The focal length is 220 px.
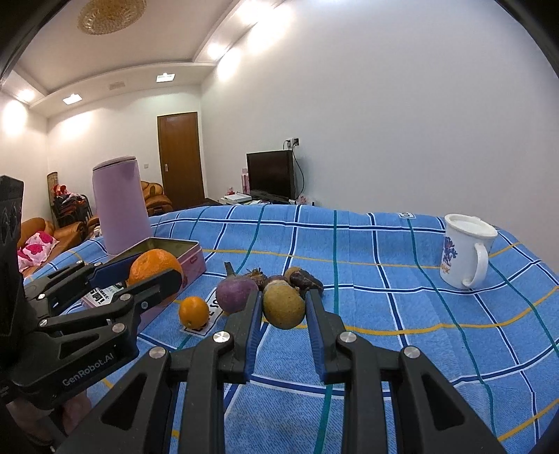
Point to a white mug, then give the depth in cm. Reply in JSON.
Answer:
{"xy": [466, 256], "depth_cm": 22.1}

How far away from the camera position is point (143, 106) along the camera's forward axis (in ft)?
9.739

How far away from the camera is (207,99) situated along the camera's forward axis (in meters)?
3.281

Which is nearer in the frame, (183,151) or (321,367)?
(321,367)

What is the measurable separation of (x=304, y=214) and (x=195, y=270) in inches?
9.25

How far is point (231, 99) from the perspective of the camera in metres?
2.557

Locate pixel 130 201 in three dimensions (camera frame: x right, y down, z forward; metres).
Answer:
(-0.339, -0.088, 0.386)

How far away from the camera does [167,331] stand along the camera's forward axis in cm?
21.0

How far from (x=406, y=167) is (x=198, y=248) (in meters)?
1.240

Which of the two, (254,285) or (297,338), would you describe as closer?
(297,338)

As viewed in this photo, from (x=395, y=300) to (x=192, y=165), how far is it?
15.070ft

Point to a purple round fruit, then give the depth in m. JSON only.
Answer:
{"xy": [235, 297], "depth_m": 0.226}

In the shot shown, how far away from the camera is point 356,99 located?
1179mm

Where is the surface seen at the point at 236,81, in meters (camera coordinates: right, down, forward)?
(-0.640, -2.204, 2.329)

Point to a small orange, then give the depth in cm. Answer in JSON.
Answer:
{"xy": [194, 312], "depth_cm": 21.0}

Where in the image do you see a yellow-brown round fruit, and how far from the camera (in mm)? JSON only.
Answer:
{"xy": [284, 307], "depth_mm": 111}

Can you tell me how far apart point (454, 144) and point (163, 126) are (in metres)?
4.566

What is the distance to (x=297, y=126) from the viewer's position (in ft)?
5.660

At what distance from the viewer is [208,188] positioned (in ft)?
13.674

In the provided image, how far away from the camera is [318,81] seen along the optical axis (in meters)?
1.360
